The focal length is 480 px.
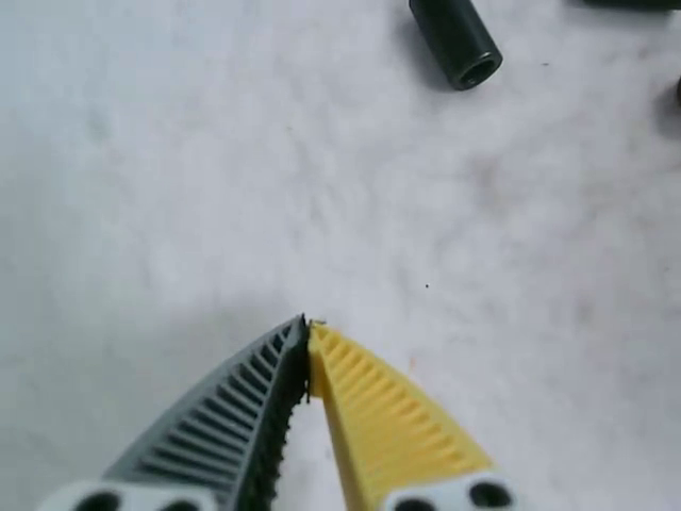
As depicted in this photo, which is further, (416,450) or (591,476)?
(591,476)

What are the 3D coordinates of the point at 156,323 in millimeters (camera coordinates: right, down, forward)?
(-56, 20, 145)

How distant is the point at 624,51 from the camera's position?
16.4 centimetres

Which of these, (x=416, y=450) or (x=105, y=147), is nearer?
(x=416, y=450)

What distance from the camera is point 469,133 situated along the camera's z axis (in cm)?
15.8

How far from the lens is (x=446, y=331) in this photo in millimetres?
144

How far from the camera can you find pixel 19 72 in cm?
16.4

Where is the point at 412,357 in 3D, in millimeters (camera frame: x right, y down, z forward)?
(21, 30, 143)

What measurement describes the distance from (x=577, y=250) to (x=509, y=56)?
0.228 feet

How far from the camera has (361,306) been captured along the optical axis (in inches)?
5.75

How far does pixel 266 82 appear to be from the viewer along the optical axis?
162 mm

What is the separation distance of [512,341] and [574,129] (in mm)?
73

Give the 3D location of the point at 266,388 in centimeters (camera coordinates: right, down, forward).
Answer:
(-1.6, 2.8, 10.1)

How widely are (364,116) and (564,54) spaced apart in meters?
0.072

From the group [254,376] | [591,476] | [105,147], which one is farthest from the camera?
[105,147]

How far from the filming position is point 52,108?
161 millimetres

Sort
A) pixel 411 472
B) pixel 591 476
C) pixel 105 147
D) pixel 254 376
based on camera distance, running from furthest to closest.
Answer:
pixel 105 147 > pixel 591 476 > pixel 254 376 > pixel 411 472

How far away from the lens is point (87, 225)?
0.498ft

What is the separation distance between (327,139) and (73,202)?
3.28 inches

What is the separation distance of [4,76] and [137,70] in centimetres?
4.6

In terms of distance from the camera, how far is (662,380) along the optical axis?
0.142m

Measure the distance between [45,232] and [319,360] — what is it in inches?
3.98
